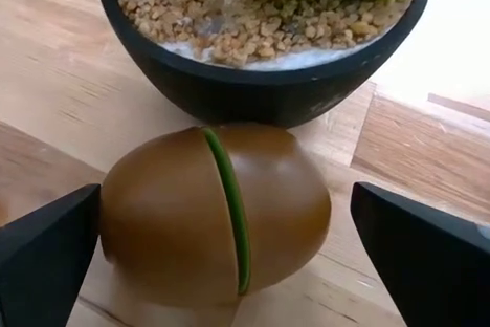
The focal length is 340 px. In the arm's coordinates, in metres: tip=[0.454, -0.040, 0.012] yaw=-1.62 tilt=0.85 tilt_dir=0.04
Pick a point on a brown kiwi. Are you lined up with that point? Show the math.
Brown kiwi: pixel (214, 224)
Going straight down, the gripper lands at: (232, 197)
Offset right in the picture ≈ -0.004 m
Offset up in the picture ≈ -0.015 m
Picture right, in the arm's axes = (cos(yaw), sin(yaw)) = (cos(-1.62), sin(-1.62)) = (-0.049, -0.999)
Picture up, in the arm's axes = (-sin(yaw), cos(yaw)) = (0.999, -0.049)
Move = offset right × picture right + offset up × picture up = -0.004 × (-0.049, -0.999) + (-0.015) × (0.999, -0.049) = (-0.015, 0.005) m
New position = tip + move = (0.454, -0.040) + (-0.015, 0.005) = (0.439, -0.035) m
Distance to move = √((-0.015)² + 0.005²) = 0.016 m
Lined up (within 0.02 m)? 0.016 < 0.02, so yes
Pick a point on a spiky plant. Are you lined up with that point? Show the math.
Spiky plant: pixel (261, 39)
Going straight down, the gripper lands at: (232, 197)
Offset right in the picture ≈ 0.010 m
Offset up in the picture ≈ 0.028 m
Picture right, in the arm's axes = (cos(yaw), sin(yaw)) = (cos(-1.62), sin(-1.62)) = (-0.049, -0.999)
Picture up, in the arm's axes = (-sin(yaw), cos(yaw)) = (0.999, -0.049)
Move = offset right × picture right + offset up × picture up = 0.010 × (-0.049, -0.999) + 0.028 × (0.999, -0.049) = (0.027, -0.011) m
New position = tip + move = (0.454, -0.040) + (0.027, -0.011) = (0.481, -0.051) m
Distance to move = √(0.027² + (-0.011)²) = 0.029 m
Lined up (within 0.02 m)? 0.029 ≥ 0.02, so no
